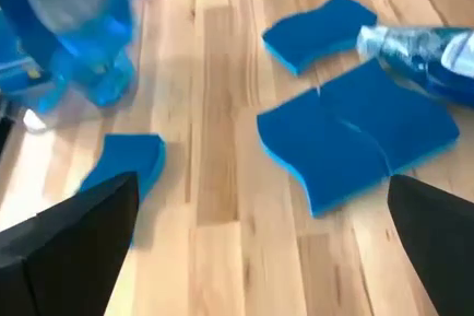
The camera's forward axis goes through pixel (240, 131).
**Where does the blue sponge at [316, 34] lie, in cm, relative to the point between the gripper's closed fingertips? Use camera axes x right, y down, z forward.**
(7.0, -12.0, 25.9)

